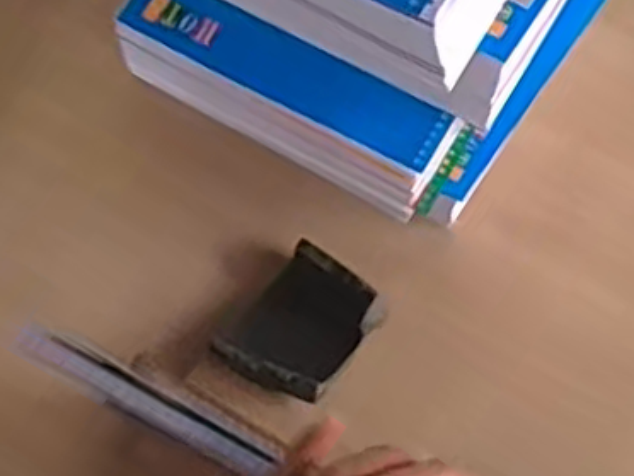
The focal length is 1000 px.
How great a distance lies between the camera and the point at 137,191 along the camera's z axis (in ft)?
2.447

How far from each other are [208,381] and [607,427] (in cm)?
26.0

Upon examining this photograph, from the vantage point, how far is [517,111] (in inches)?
25.41

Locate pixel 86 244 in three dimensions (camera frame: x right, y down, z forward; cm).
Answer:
(-16.6, 0.6, 73.6)

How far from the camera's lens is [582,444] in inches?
24.97

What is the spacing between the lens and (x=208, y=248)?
74.0 centimetres

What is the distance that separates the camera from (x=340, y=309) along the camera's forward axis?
2.087 feet

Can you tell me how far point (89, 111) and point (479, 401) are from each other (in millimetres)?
364

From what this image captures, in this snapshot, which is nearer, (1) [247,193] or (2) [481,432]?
(2) [481,432]

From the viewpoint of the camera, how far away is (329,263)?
25.80 inches

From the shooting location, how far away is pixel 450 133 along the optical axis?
1.953ft

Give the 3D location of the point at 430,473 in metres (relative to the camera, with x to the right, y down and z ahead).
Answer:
(0.045, 0.092, 0.385)

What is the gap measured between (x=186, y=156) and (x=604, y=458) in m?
0.366

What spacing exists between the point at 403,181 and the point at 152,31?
0.178 metres

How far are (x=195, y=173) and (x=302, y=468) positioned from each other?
39.5 centimetres

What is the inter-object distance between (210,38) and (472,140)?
17.6 cm

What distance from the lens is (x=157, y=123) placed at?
0.760 metres

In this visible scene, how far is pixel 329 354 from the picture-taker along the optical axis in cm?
63.4

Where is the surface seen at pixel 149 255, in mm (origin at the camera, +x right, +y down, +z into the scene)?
(-122, 14, 741)
